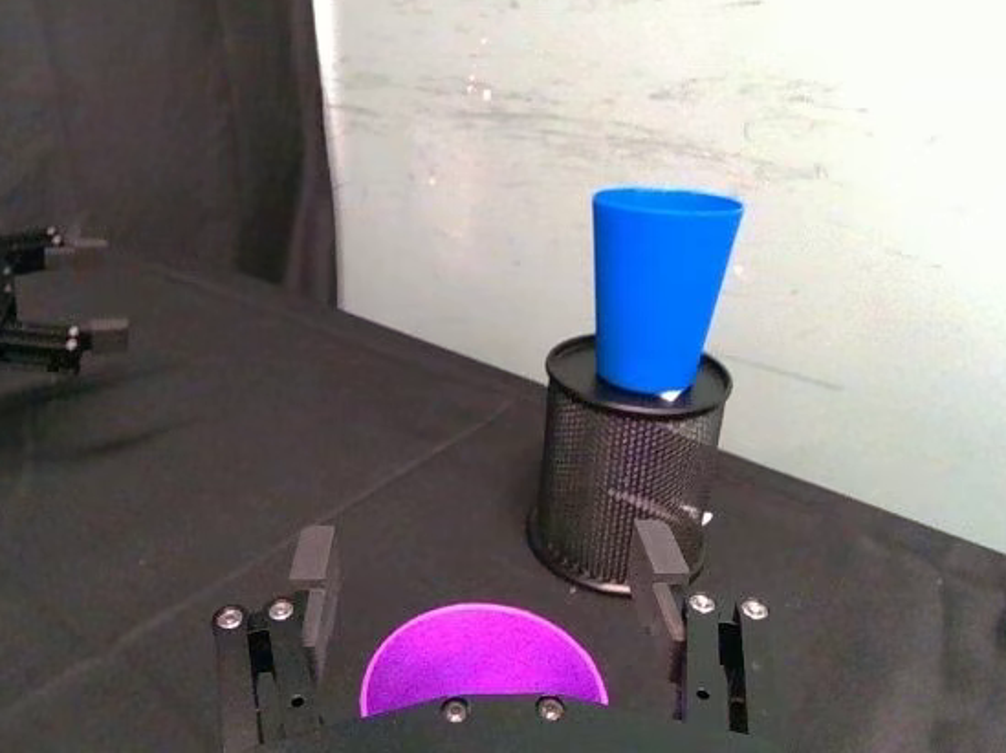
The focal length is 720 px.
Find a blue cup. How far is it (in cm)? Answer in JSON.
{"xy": [662, 240], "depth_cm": 28.8}
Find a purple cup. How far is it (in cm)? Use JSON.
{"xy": [462, 647], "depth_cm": 21.7}
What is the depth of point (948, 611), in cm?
32.9
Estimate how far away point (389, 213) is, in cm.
102.0
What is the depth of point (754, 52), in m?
0.634
